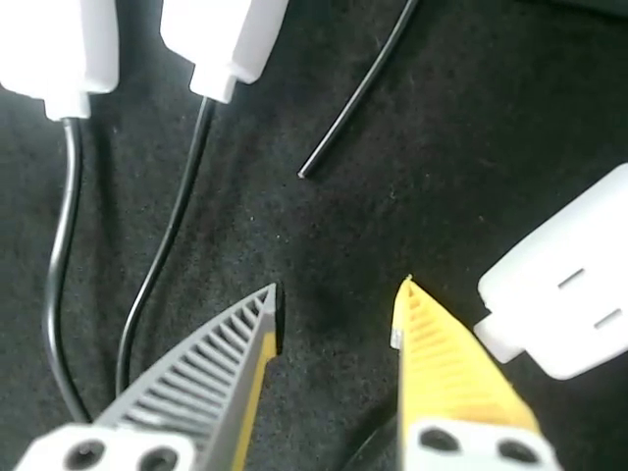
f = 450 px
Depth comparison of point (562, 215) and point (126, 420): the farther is point (562, 215).
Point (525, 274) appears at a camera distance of 4 inches.
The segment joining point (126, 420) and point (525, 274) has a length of 4 inches.
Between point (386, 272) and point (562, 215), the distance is 2 inches.
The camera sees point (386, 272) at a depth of 5 inches.
